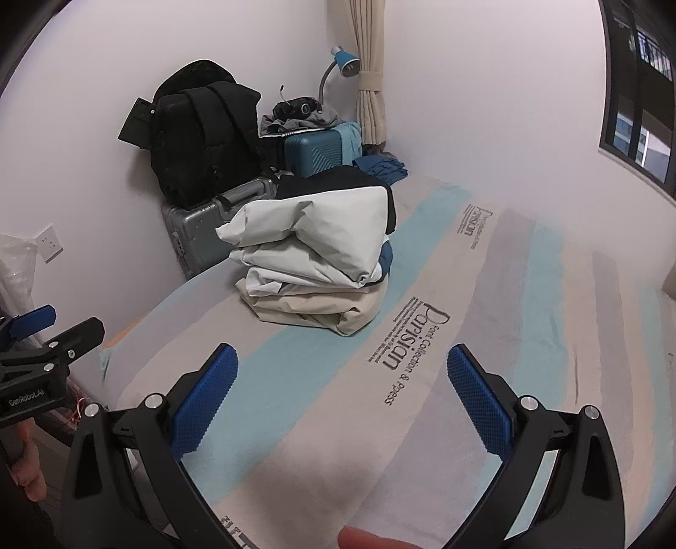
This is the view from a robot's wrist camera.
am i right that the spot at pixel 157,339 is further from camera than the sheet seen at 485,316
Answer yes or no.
No
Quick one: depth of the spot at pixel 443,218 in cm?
85.5 cm
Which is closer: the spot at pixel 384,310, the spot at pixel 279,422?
The spot at pixel 279,422
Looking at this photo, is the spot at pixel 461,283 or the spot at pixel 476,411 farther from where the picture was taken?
The spot at pixel 461,283
